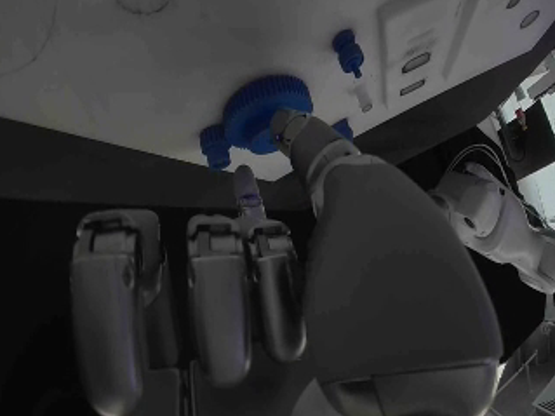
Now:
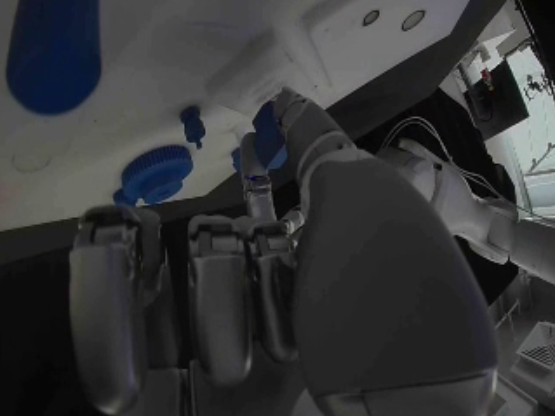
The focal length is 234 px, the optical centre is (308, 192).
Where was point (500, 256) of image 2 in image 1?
[549, 286]
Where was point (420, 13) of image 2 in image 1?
[536, 13]
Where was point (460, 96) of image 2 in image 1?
[494, 134]
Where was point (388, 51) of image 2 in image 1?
[498, 48]
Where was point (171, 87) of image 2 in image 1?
out of view
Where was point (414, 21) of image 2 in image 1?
[530, 20]
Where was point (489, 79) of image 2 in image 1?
[523, 118]
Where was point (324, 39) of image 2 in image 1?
[481, 7]
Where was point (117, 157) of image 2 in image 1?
[244, 58]
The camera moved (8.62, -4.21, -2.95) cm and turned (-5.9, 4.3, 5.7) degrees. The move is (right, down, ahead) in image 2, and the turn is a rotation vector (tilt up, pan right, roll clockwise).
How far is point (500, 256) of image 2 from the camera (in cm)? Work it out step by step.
In image 1: (549, 286)
Lens distortion: too large to triangulate
Depth by eye ≈ 42.9 cm
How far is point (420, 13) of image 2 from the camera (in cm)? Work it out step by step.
In image 1: (536, 13)
Lens distortion: too large to triangulate
Depth by eye ≈ 15.3 cm
